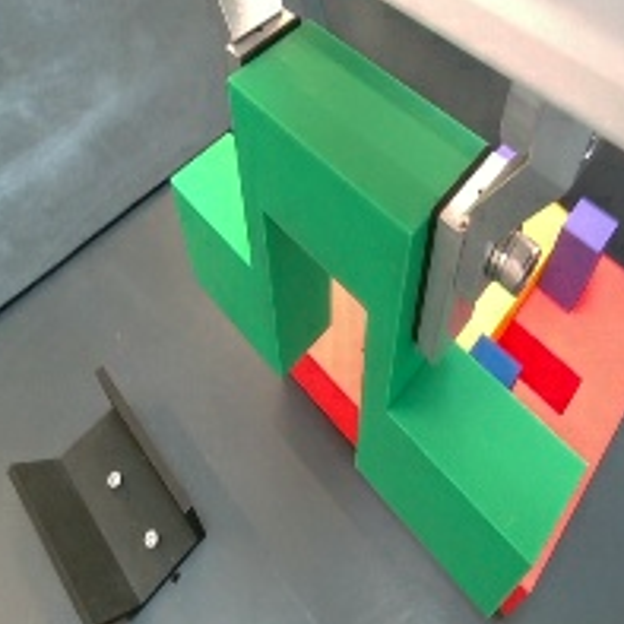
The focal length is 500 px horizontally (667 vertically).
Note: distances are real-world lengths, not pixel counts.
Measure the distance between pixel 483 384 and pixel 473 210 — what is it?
62 mm

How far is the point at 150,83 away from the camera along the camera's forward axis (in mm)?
542

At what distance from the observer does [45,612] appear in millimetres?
350

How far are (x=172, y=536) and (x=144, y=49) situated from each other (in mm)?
386

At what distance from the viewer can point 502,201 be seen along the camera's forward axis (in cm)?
9.9

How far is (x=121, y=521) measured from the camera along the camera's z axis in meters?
0.373

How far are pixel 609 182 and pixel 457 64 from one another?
196 millimetres

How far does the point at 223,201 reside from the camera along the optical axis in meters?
0.192

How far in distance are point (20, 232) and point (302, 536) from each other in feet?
1.141

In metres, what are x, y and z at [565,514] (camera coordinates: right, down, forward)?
(0.169, 0.101, 0.318)

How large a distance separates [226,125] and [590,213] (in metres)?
0.388

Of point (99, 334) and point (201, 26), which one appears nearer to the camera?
point (99, 334)

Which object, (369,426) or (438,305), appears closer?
(438,305)

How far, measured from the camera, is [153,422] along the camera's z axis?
41.8 cm

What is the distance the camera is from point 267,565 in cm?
36.1

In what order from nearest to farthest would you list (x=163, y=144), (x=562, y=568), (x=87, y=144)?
(x=562, y=568)
(x=87, y=144)
(x=163, y=144)

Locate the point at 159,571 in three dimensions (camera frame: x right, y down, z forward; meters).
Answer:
(-0.111, 0.142, 0.355)

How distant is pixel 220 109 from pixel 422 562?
426 mm

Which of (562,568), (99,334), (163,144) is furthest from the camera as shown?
(163,144)

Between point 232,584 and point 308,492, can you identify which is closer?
point 232,584

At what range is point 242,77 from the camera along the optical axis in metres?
0.133

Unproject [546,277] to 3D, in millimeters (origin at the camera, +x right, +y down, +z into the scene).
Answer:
(188, -21, 393)

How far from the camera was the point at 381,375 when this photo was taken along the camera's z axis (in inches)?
5.49
